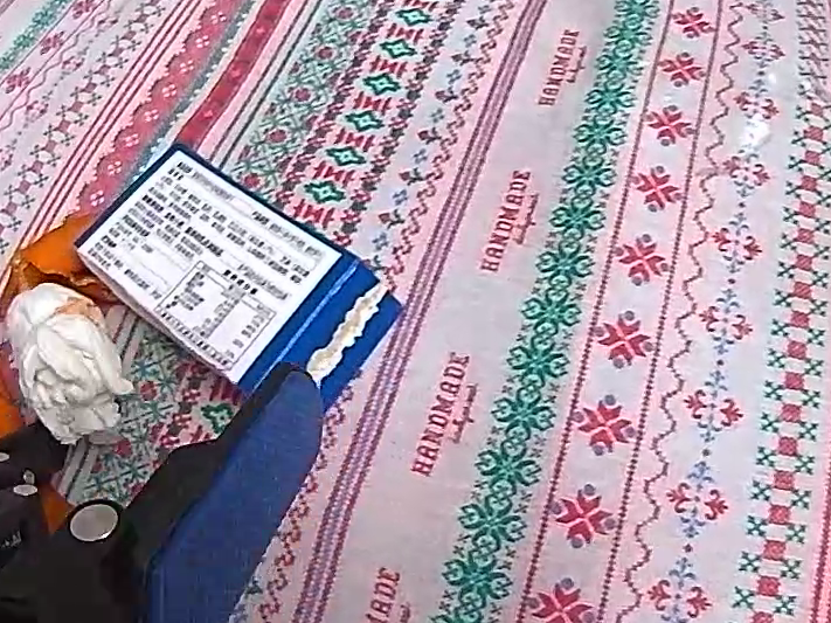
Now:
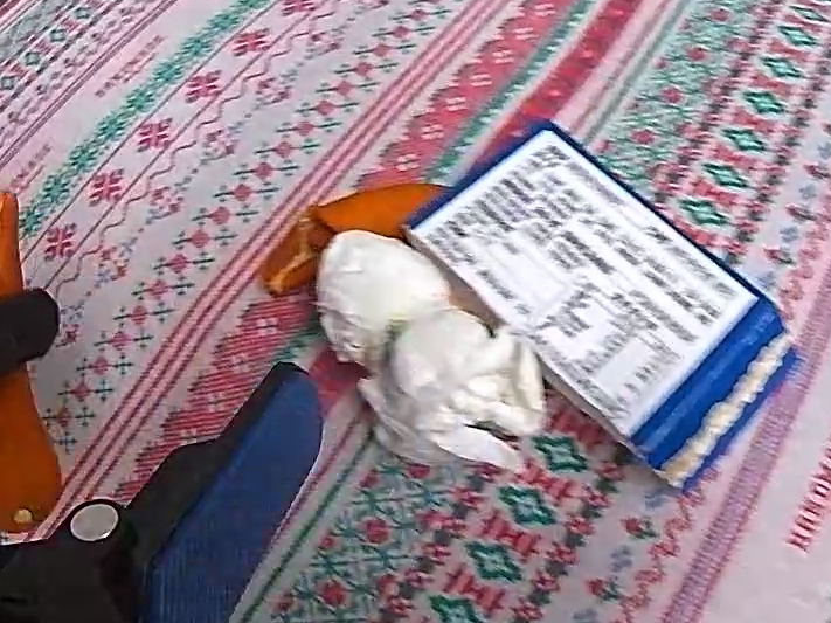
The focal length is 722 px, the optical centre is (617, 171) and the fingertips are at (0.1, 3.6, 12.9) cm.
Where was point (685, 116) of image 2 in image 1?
[313, 110]
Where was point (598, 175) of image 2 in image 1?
[214, 178]
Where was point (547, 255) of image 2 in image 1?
[174, 249]
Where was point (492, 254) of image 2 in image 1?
[134, 255]
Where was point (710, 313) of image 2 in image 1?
[301, 274]
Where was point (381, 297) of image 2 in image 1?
[30, 311]
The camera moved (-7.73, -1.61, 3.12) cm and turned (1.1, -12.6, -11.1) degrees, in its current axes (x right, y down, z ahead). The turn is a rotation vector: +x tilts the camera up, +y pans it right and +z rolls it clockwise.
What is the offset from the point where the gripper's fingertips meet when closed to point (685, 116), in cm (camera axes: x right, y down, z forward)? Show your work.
In image 1: (313, 110)
Lens distortion: too large to triangulate
Depth by eye ≈ 25.4 cm
Right of the camera = (x − centre x) × depth ÷ focal length = (685 − 617) × 25.4 ÷ 722 = 2.4 cm
Down from the camera = (y − centre y) × depth ÷ focal length = (116 − 171) × 25.4 ÷ 722 = -1.9 cm
From the fingertips = (right, down, depth) − fingertips = (2.4, -1.9, 25.4) − (0.1, 3.6, 12.9) = (2.3, -5.5, 12.5) cm
If I closed now, would that point be between the fingertips? no
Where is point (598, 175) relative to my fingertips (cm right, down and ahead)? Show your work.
In image 1: (214, 178)
Lens distortion: too large to triangulate
Depth by eye ≈ 20.8 cm
Right of the camera = (x − centre x) × depth ÷ focal length = (598 − 617) × 20.8 ÷ 722 = -0.5 cm
Down from the camera = (y − centre y) × depth ÷ focal length = (175 − 171) × 20.8 ÷ 722 = 0.1 cm
From the fingertips = (right, down, depth) − fingertips = (-0.5, 0.1, 20.8) − (0.1, 3.6, 12.9) = (-0.6, -3.5, 7.9) cm
If I closed now, would that point be between the fingertips? no
